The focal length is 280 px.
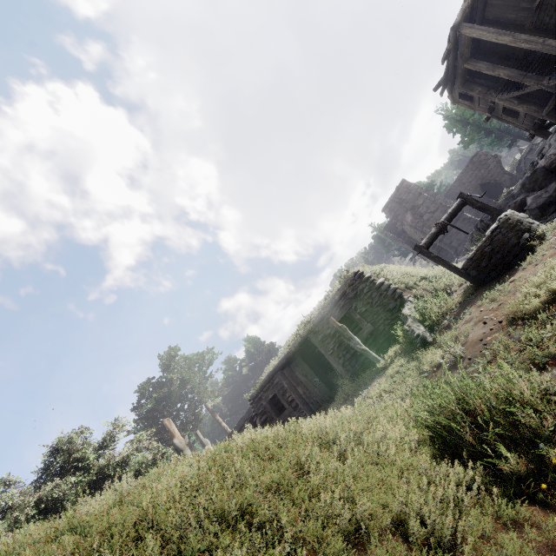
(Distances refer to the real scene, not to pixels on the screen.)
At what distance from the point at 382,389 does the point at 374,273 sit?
18.1 ft

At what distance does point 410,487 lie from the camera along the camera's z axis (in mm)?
2309

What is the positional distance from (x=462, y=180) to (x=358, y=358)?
28580 mm

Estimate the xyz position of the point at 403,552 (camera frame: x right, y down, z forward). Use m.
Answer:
(0.78, 1.71, 1.73)

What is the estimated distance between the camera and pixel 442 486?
2.30m

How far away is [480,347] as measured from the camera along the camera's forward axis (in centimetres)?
466

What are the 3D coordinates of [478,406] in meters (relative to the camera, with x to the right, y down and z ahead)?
(2.08, 1.33, 2.88)

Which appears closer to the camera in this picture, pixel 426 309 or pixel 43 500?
pixel 426 309

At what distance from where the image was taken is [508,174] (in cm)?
2770

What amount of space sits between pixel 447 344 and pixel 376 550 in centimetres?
494

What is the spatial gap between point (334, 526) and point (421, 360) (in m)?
4.79

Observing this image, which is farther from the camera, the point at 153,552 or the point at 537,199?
the point at 537,199

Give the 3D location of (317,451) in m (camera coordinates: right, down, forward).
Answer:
(0.37, 1.62, 2.60)

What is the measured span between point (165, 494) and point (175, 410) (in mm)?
32737

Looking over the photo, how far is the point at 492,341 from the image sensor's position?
4516 millimetres

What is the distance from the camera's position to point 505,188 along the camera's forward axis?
29.7 m

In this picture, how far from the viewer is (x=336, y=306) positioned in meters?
11.3

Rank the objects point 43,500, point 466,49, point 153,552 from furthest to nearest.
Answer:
point 466,49, point 43,500, point 153,552

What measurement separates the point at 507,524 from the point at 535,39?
18.5 meters

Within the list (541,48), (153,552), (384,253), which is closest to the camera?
(153,552)

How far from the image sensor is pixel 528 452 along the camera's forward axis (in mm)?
2480

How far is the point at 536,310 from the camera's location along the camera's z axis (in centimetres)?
401

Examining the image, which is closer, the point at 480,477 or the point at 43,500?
the point at 480,477
